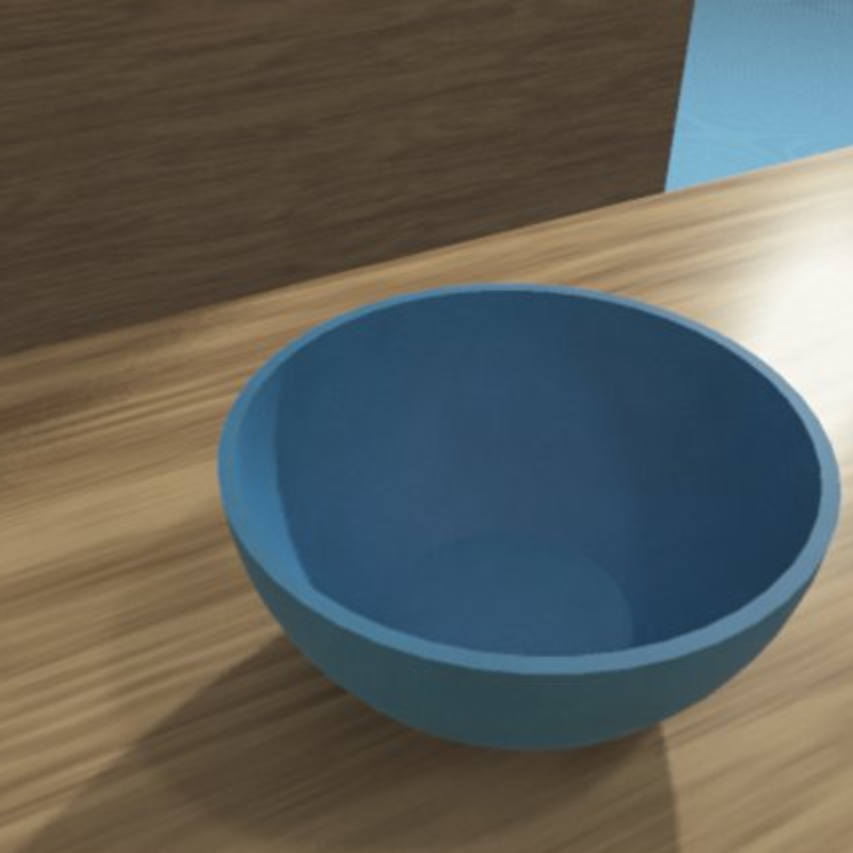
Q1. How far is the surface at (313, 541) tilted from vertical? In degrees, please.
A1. 33 degrees

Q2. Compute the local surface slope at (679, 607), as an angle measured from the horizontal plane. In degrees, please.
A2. 49 degrees

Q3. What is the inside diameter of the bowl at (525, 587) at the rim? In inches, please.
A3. 5.7 inches

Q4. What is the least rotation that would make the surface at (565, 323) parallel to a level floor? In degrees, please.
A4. 83 degrees

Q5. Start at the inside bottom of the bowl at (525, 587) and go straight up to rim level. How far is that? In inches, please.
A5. 2.7 inches

